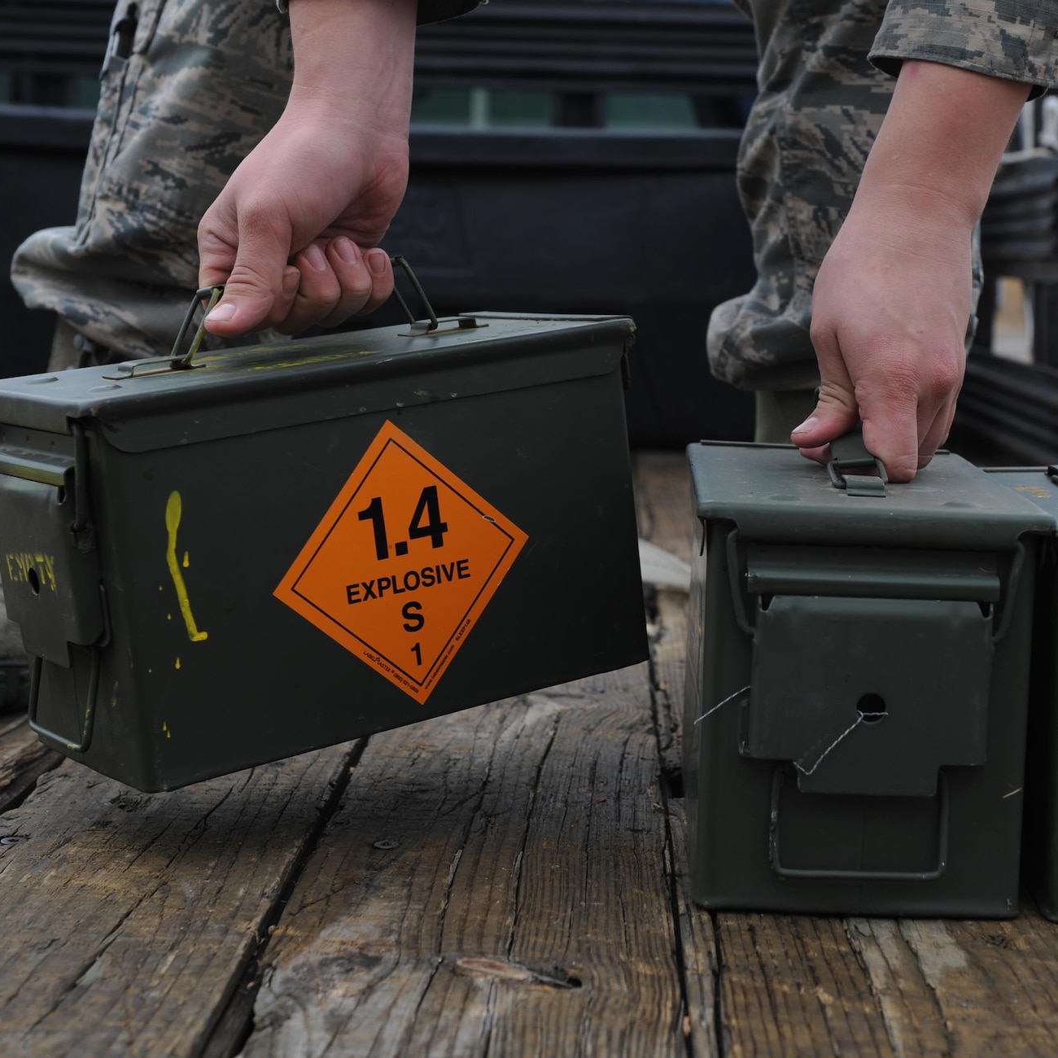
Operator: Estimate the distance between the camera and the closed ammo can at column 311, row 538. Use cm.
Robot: 106.5
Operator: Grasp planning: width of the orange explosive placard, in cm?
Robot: 9.7
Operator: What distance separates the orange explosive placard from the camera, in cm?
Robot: 109.4
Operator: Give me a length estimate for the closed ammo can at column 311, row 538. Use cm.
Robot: 30.8
